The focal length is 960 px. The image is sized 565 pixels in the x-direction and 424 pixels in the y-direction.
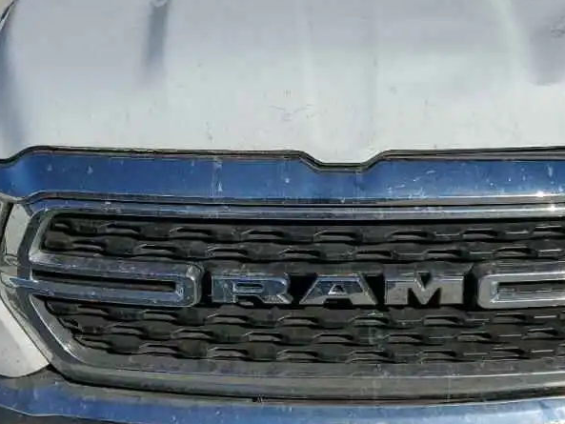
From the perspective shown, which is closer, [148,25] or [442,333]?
[442,333]

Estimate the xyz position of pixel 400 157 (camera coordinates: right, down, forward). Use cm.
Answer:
(26, -12, 209)

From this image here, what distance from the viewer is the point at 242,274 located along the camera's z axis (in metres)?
2.07

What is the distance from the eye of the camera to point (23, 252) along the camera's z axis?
215 cm

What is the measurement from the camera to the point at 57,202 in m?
2.10

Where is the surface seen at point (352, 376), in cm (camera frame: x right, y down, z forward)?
(15, 36, 212)

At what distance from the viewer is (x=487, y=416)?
82.4 inches

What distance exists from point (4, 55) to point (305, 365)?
1.13 metres

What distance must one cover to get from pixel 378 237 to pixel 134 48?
0.81 m

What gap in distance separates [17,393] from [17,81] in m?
0.74

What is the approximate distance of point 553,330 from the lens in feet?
7.04

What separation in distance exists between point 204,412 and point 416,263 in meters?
0.56

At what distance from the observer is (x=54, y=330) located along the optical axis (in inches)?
85.7

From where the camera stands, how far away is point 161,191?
207cm

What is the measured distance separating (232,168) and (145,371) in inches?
19.4

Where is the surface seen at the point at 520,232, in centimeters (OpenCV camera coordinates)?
(52, 5, 208)

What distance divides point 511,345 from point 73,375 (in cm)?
98

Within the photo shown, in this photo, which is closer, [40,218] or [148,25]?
[40,218]

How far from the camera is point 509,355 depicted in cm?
216

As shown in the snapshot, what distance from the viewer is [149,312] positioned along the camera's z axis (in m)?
2.15
